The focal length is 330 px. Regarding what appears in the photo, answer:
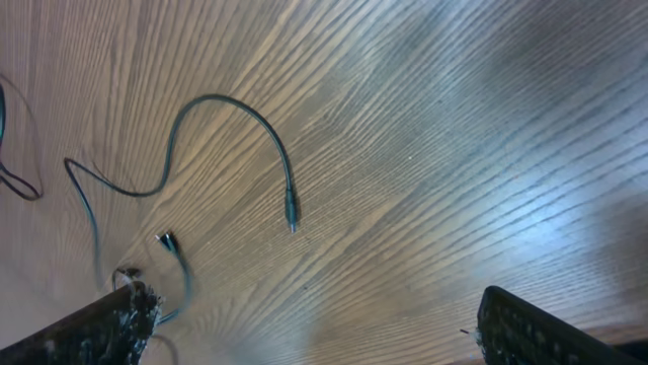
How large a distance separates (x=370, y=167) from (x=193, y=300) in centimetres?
40.1

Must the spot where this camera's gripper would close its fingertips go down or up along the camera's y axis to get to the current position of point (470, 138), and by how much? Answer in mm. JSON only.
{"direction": "up", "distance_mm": 65}

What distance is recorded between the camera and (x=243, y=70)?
10.72 inches

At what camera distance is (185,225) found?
0.422 m

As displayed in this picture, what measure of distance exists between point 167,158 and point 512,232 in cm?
34.7

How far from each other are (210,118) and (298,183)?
0.343ft

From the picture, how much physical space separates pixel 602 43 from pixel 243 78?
0.240 metres

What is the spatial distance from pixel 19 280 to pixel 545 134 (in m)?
1.173

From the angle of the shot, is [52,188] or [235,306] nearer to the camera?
[235,306]

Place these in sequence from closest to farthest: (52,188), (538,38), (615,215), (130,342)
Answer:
(130,342) < (538,38) < (615,215) < (52,188)

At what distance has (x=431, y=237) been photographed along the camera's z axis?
0.926ft

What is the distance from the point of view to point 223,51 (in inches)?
10.66

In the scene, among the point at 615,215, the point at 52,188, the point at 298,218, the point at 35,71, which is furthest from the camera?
the point at 52,188

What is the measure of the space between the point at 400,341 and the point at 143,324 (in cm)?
34.4

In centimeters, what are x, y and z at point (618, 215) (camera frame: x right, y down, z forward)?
(19.6, 2.3, 21.5)

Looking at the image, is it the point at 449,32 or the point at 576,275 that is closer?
the point at 449,32

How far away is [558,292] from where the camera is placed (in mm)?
260

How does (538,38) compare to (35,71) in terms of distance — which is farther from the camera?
(35,71)

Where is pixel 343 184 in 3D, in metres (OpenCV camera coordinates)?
(0.020, 0.002, 0.290)

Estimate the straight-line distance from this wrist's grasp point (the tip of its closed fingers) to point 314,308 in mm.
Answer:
331

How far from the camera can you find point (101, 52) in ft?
1.071

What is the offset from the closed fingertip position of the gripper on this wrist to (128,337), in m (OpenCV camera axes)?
(-0.048, 0.004, -0.014)

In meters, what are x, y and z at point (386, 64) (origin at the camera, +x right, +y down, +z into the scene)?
(0.045, -0.080, 0.225)

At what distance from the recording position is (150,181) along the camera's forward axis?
1.326 feet

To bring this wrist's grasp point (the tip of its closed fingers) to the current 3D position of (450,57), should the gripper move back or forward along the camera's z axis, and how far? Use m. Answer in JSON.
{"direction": "forward", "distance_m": 0.113}

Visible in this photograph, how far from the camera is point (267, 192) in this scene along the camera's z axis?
0.333 metres

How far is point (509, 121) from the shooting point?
8.36 inches
